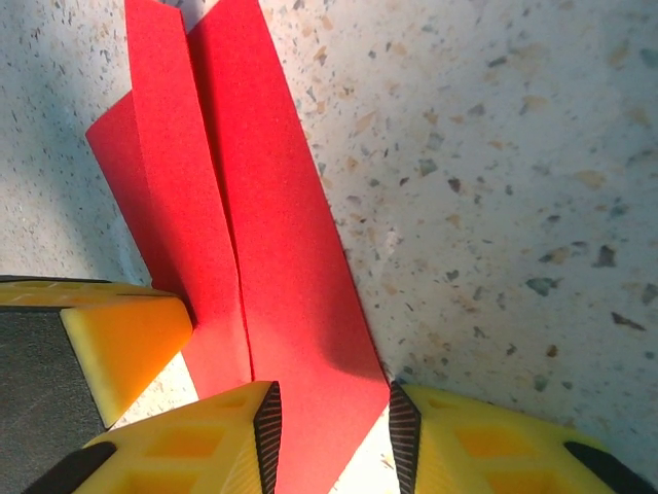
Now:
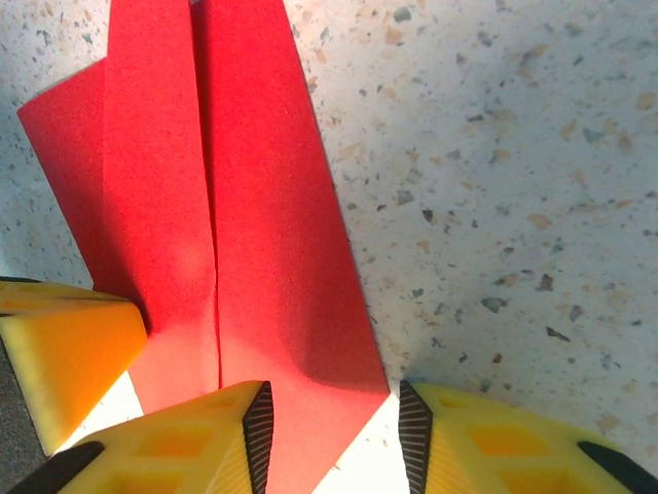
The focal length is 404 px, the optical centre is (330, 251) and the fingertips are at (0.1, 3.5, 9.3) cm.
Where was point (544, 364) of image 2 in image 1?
[612, 359]
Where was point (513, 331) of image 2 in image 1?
[569, 319]
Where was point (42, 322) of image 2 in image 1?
[96, 314]
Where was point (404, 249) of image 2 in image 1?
[433, 226]
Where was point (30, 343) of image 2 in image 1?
[86, 331]
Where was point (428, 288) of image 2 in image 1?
[463, 270]
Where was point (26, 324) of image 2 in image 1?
[82, 315]
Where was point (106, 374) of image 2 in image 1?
[155, 360]
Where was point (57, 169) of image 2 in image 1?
[116, 180]
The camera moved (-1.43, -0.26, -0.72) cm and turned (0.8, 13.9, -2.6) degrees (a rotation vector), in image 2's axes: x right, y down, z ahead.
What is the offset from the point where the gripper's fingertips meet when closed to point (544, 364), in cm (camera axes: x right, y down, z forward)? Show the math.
Match in image 1: (612, 359)
Lens distortion: small
With the camera's turn undone = (612, 359) rotated by (-0.8, -13.9, 2.6) degrees = (482, 361)
Disparity in x = 482 - 544 = -62 px
Pixels from centre = 482 - 330 = 152 px
Depth = (focal length * move right - pixels from centre * move ahead) / disparity = (404 * (-1.43) - 152 * (-0.72)) / (-62) = (-577.72 - (-109.44)) / (-62) = -468.28 / (-62) = 7.6 cm
Right of the camera = (x - centre x) * depth / focal length = (544 - 330) * 7.6 / 404 = 4.0 cm
Down from the camera = (y - centre y) * depth / focal length = (364 - 251) * 7.6 / 404 = 2.1 cm
Offset = (right, down, depth) - fingertips = (4.0, 2.1, 7.6) - (0.1, 3.5, 9.3) = (3.9, -1.4, -1.7) cm
Between the fingers? no
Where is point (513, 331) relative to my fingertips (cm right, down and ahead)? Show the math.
Match in image 1: (569, 319)
Lens distortion: small
With the camera's turn undone = (569, 319) rotated by (-0.8, -13.9, 2.6) degrees = (449, 325)
Disparity in x = 449 - 513 = -64 px
Pixels from centre = 449 - 330 = 119 px
Depth = (focal length * move right - pixels from centre * move ahead) / disparity = (404 * (-1.43) - 119 * (-0.72)) / (-64) = (-577.72 - (-85.68)) / (-64) = -492.04 / (-64) = 7.7 cm
Right of the camera = (x - centre x) * depth / focal length = (513 - 330) * 7.7 / 404 = 3.5 cm
Down from the camera = (y - centre y) * depth / focal length = (331 - 251) * 7.7 / 404 = 1.5 cm
Offset = (right, down, depth) - fingertips = (3.5, 1.5, 7.7) - (0.1, 3.5, 9.3) = (3.4, -2.0, -1.6) cm
Between the fingers? no
